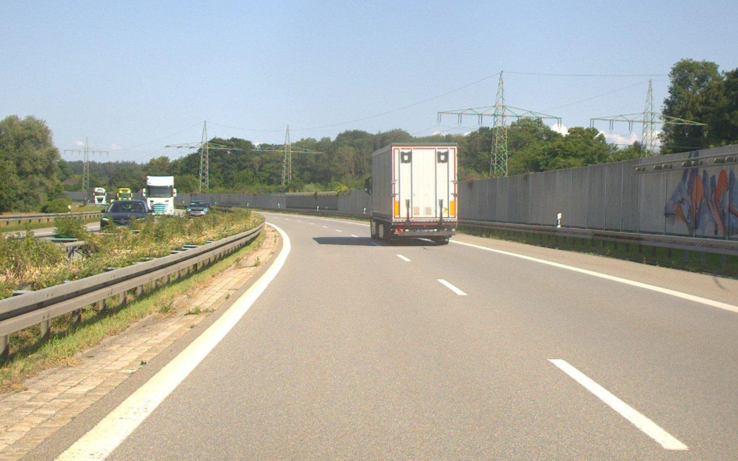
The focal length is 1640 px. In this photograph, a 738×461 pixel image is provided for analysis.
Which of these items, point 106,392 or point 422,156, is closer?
point 106,392

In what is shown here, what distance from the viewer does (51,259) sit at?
18883 mm

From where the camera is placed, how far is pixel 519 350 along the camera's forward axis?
16964mm

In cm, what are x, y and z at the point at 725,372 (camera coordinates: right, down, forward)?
(322, 128, 1475)

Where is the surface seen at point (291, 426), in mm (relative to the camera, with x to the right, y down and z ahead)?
(-531, 1338, 11217)

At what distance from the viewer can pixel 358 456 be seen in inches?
390

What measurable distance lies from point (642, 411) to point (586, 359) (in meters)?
4.10

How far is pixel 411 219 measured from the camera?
204 feet

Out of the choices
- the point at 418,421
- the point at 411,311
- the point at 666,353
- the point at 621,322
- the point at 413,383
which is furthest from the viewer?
the point at 411,311

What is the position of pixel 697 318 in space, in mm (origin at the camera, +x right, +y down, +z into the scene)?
(4381, 1165, 21807)

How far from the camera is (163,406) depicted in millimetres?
12424

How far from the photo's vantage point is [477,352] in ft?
55.4

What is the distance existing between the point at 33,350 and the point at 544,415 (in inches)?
222

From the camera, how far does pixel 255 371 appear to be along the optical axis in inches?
586

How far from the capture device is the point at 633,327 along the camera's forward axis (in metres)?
19.9

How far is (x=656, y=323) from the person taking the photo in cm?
2072

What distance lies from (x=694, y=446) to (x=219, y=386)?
4843 mm

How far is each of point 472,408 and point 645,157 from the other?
154ft

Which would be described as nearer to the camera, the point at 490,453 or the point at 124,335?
the point at 490,453

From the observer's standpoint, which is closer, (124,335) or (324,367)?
(324,367)

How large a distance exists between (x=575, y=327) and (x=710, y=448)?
9.79 metres

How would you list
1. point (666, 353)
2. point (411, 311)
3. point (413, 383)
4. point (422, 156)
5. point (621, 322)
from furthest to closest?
point (422, 156) > point (411, 311) > point (621, 322) > point (666, 353) > point (413, 383)

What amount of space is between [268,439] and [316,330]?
9.23 m
